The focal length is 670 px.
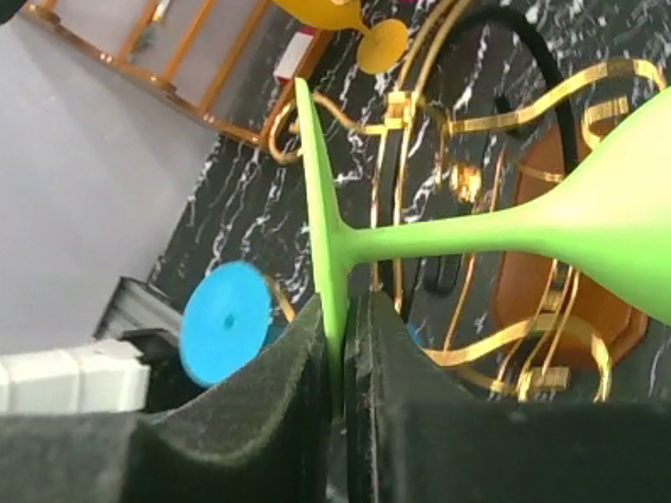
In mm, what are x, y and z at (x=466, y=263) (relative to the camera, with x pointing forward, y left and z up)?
(636, -126, -11)

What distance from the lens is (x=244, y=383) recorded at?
0.095 metres

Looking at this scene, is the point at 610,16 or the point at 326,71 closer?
the point at 610,16

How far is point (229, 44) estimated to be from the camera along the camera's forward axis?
0.952m

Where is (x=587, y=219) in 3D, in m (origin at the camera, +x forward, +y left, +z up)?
(0.145, -0.056, 0.007)

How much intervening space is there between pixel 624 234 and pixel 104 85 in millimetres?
846

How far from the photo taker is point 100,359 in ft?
2.078

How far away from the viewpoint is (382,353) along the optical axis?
4.22 inches

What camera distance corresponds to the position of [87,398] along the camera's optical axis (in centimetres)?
62.2

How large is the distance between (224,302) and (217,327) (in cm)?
1.6

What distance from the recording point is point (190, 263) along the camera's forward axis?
0.906m

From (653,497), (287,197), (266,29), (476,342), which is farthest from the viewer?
(266,29)

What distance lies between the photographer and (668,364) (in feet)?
1.623

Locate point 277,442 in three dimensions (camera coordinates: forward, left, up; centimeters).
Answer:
(7.6, 0.6, -2.1)

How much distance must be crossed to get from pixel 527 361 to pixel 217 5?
66.0 centimetres

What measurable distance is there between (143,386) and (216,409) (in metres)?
0.599

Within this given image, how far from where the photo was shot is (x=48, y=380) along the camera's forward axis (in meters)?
0.591

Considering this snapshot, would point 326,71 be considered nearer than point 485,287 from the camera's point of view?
No

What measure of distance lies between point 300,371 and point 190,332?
342 millimetres

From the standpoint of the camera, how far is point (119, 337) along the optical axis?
0.681 meters

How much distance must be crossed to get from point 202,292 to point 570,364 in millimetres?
288

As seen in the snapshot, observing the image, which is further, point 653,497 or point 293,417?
point 293,417

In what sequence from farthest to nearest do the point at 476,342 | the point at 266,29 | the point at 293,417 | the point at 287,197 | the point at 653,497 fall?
the point at 266,29, the point at 287,197, the point at 476,342, the point at 293,417, the point at 653,497
